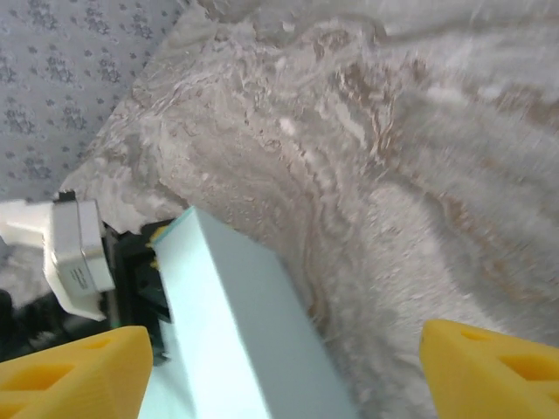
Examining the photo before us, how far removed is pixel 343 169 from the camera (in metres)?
0.303

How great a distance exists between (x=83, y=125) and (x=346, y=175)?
579 millimetres

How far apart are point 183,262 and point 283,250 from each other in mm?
111

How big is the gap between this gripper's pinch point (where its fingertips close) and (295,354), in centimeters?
11.5

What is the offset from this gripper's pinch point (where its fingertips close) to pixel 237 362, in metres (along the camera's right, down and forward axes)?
(-0.022, 0.037, 0.067)

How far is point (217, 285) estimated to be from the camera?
184mm

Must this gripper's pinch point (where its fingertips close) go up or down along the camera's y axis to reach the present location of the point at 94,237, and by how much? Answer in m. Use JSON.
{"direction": "up", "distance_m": 0.021}

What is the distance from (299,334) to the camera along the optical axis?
0.729ft

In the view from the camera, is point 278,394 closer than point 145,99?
Yes

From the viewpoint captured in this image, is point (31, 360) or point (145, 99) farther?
point (145, 99)

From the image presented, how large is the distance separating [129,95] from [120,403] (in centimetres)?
66.3

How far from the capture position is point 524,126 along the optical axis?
23.9 cm

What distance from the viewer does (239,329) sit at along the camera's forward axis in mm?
168

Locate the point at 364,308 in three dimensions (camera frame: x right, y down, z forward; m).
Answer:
(0.059, 0.070, 0.240)

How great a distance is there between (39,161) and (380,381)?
2.216 ft

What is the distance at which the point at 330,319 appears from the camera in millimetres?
249

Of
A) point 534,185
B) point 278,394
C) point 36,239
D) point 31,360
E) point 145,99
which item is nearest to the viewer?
point 31,360

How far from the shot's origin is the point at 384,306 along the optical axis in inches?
9.19

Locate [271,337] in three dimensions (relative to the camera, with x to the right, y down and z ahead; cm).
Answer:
(-0.5, 7.1, 18.8)

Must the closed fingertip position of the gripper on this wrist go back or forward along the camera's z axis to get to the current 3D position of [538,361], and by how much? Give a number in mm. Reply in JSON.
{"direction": "back", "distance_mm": 23}

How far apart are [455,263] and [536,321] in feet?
0.171

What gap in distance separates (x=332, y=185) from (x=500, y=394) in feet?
0.813

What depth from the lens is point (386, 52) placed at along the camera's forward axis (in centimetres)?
34.1

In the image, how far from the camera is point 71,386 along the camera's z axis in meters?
0.062

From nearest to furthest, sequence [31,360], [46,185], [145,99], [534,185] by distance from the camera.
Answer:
[31,360]
[534,185]
[145,99]
[46,185]

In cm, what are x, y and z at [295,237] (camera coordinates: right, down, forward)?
(1.3, 2.4, 29.8)
